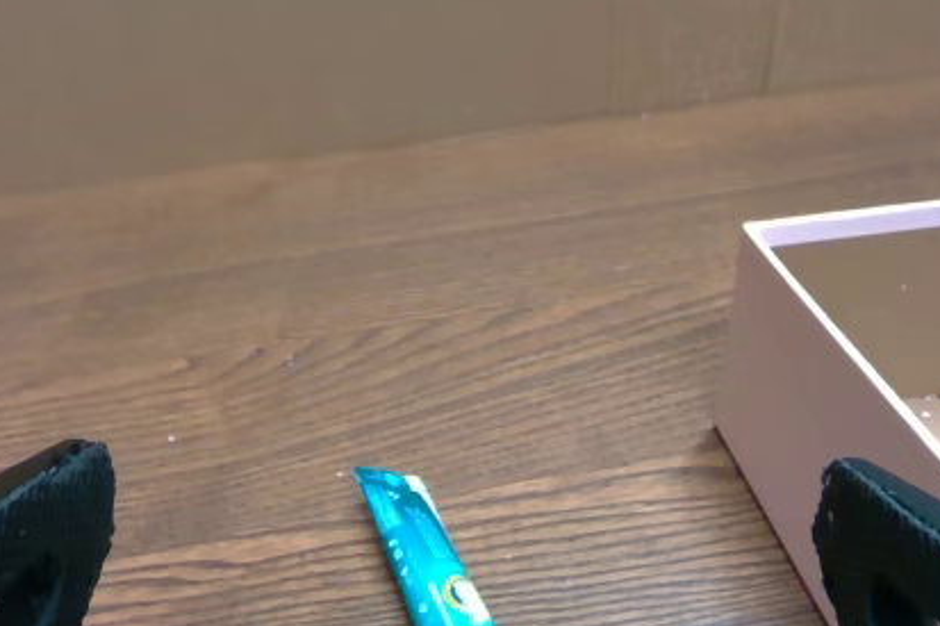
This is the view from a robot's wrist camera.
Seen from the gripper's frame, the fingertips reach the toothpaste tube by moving 0.006 m left, 0.144 m down and 0.092 m forward.
